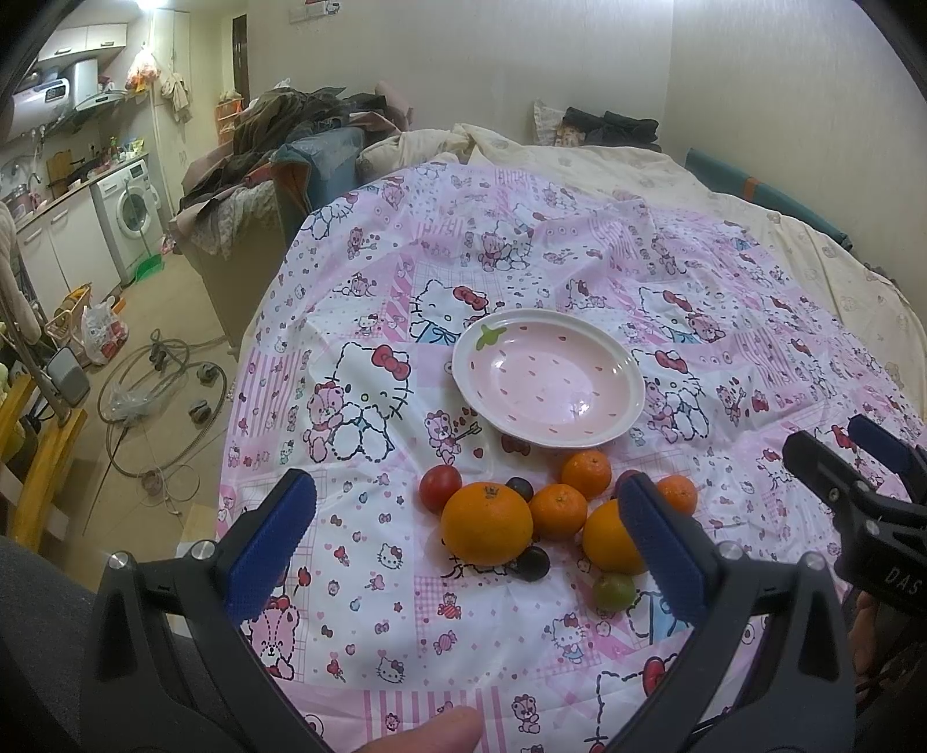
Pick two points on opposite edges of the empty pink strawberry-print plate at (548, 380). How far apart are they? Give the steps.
Actual span ~ 19.7 cm
Edge pixels: (456, 342), (638, 415)
Span in pixels = sqrt((638 - 456)**2 + (415 - 342)**2) = 196 px
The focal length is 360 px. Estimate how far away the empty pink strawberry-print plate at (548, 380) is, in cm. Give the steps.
Distance = focal length * actual span / span in pixels = 360 * 19.7 / 196 = 36.2 cm
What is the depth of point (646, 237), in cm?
56.4
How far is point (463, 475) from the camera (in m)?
0.28
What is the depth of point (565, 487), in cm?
25.4
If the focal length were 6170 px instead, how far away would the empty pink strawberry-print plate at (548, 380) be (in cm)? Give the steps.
Distance = focal length * actual span / span in pixels = 6170 * 19.7 / 196 = 620.1 cm
